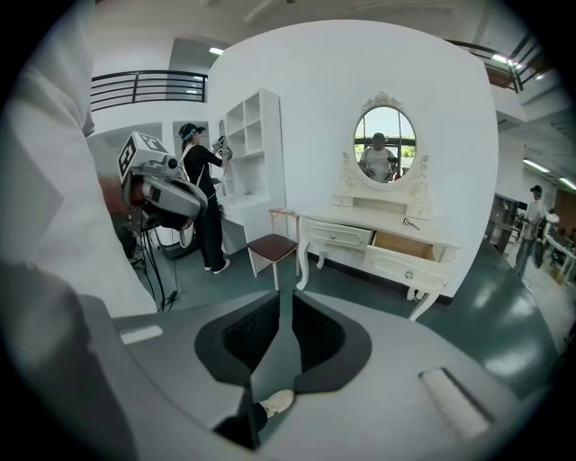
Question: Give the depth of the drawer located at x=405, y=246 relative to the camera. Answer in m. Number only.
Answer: 0.65

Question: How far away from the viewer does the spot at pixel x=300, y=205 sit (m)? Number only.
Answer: 1.57

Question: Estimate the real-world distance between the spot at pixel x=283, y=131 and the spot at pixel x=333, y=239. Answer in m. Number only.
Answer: 1.31

